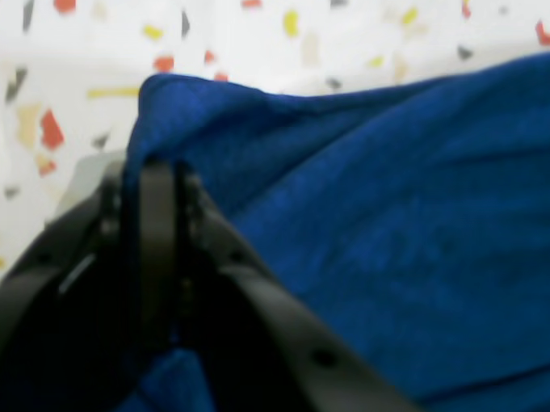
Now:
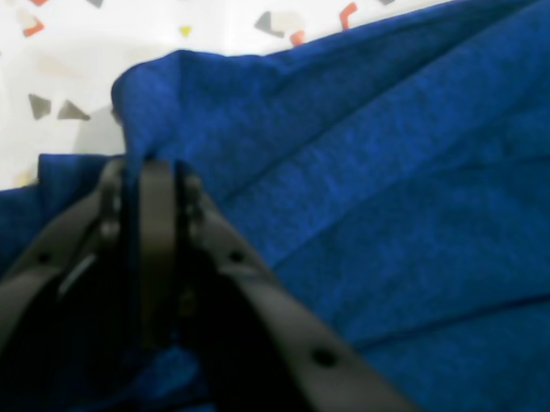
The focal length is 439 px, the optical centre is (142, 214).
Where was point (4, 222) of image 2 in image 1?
hidden
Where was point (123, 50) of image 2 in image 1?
hidden
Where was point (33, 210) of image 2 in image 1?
hidden
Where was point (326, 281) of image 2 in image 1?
hidden
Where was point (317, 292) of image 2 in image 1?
hidden
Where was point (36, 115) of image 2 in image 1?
hidden
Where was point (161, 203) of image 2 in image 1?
on the gripper
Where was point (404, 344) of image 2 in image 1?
out of view
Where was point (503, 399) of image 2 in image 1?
out of view
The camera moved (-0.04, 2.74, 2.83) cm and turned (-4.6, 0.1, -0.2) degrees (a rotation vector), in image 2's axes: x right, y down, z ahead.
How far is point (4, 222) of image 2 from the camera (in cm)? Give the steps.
Same point in image 1: hidden, so can't triangulate
Depth ~ 13.7 cm
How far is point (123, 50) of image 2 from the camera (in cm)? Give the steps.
Same point in image 1: hidden, so can't triangulate
Depth ~ 14.3 cm
